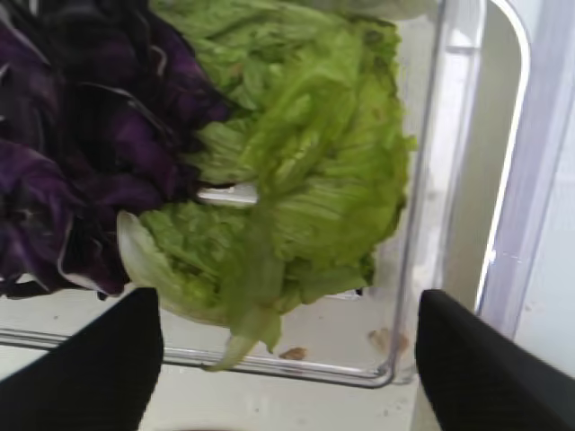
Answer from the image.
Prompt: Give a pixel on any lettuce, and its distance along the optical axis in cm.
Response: (296,171), 16.7 cm

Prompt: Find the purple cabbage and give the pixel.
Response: (82,135)

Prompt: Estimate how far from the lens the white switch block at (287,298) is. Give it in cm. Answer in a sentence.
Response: This image doesn't seem to have a white switch block in it.

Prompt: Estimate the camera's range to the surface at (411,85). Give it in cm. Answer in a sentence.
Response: It's 17.9 cm away.

